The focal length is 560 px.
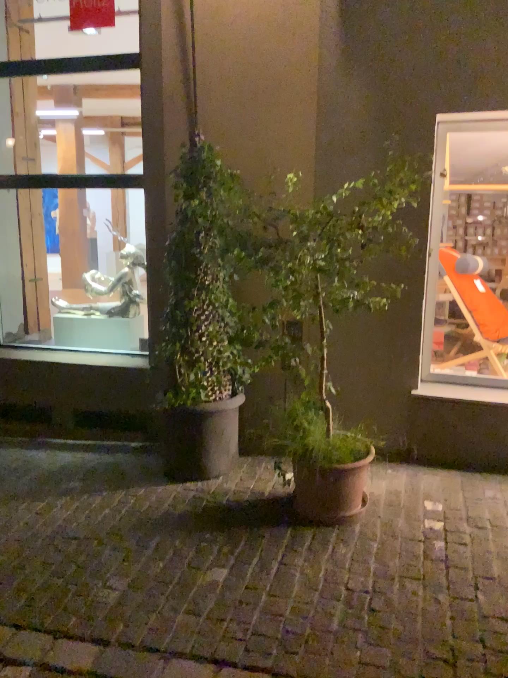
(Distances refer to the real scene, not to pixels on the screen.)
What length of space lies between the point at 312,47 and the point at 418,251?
58.2 inches

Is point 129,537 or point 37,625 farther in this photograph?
point 129,537

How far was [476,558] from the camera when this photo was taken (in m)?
2.70

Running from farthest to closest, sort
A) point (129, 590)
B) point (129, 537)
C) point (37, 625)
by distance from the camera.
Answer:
1. point (129, 537)
2. point (129, 590)
3. point (37, 625)

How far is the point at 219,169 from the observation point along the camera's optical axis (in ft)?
11.3

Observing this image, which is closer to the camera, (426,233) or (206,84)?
(426,233)

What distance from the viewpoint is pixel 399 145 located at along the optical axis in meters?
3.56

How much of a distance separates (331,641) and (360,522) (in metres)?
0.91

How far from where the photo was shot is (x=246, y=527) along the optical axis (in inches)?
119

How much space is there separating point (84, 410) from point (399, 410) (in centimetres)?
244

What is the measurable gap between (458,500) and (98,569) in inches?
78.4

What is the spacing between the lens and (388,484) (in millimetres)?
3400

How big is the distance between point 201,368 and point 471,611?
1.92m

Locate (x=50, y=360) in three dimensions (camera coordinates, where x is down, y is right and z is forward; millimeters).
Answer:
(227, -1604, 4461)

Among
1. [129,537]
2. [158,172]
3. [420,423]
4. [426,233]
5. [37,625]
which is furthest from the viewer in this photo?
[158,172]

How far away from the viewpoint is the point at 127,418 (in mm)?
4516

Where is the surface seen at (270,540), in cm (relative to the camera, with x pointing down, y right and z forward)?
(108, 9, 291)

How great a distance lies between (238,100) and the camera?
378 centimetres

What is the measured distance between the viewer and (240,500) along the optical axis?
3.14 m

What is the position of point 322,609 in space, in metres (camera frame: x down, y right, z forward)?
(1.17, 0.29, 2.37)

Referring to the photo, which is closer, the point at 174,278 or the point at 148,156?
the point at 174,278

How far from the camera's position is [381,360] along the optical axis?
3.84 meters

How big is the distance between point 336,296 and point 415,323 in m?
1.41
